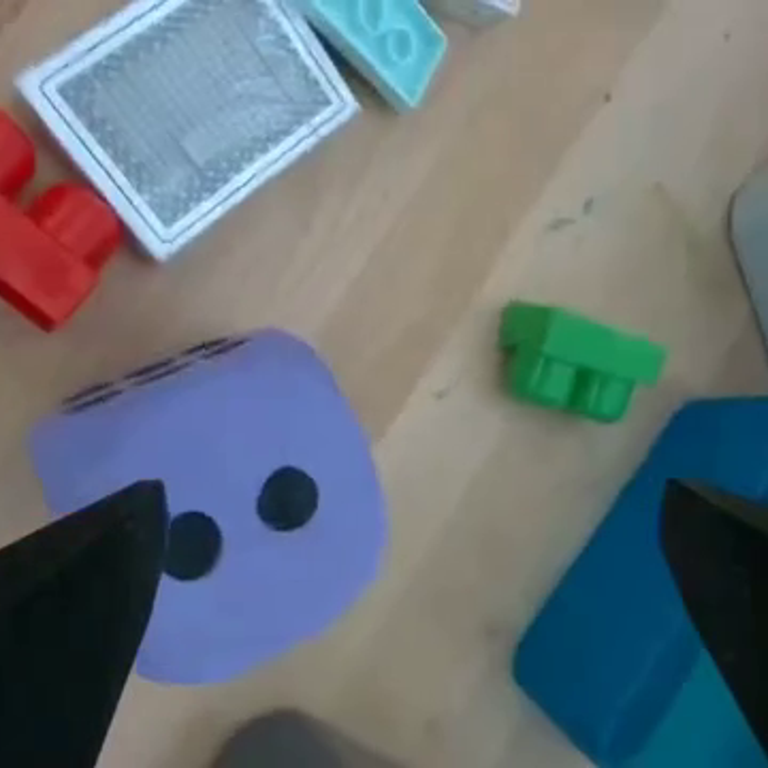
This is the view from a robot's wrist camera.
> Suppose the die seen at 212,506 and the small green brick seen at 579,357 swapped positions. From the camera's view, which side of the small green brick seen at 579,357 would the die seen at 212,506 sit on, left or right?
right
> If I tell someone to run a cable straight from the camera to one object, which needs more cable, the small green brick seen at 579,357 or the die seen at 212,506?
the small green brick
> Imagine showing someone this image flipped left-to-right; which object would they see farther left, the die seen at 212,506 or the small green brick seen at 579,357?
the small green brick
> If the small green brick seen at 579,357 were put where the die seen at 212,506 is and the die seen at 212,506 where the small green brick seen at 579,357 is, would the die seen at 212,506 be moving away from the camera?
yes
